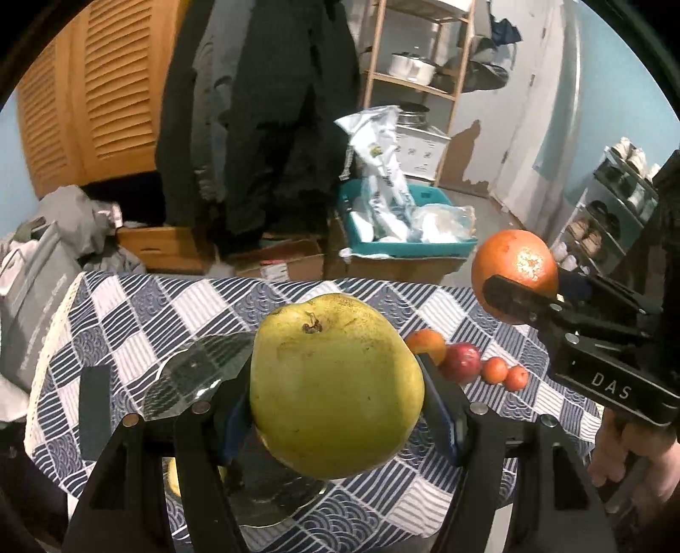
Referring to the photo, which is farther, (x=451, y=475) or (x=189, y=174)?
(x=189, y=174)

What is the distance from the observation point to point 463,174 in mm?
1613

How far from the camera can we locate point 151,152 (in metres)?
0.490

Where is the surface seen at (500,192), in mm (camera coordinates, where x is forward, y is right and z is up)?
(1628, 1247, 725)

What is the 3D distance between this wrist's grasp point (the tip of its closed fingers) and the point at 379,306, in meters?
0.293

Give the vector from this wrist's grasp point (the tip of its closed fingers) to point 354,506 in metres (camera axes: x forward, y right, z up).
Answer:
(0.084, 0.018, -0.211)

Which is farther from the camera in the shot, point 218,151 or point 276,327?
point 218,151

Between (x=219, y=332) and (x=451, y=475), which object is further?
(x=219, y=332)

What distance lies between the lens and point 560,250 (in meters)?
0.955

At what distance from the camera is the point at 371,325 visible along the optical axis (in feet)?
0.272

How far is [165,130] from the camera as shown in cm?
41.1

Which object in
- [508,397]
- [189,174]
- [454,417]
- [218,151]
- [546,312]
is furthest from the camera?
[189,174]

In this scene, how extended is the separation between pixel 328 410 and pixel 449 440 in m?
0.038

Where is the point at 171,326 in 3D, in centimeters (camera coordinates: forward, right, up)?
(34.5, -26.0, -6.1)

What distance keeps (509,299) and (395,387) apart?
0.091 m

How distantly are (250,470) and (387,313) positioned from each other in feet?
1.003

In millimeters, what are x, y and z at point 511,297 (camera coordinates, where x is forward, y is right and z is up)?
(117, 93, -5)

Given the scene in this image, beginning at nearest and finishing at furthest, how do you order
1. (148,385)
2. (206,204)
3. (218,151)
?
(148,385) < (218,151) < (206,204)

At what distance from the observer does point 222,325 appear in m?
0.363

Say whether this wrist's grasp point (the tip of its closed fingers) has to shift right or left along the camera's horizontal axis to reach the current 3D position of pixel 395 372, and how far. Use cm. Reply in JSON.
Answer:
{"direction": "right", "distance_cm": 1.8}

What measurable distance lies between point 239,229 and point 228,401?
1.828ft

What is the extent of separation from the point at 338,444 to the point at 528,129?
6.853 feet

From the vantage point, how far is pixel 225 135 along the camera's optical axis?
0.432m

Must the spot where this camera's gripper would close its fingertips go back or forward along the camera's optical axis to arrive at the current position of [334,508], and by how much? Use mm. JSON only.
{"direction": "forward", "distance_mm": 86}

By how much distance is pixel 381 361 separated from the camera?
7.6 centimetres

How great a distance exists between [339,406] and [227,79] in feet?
1.874

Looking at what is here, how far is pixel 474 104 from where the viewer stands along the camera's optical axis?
1193 millimetres
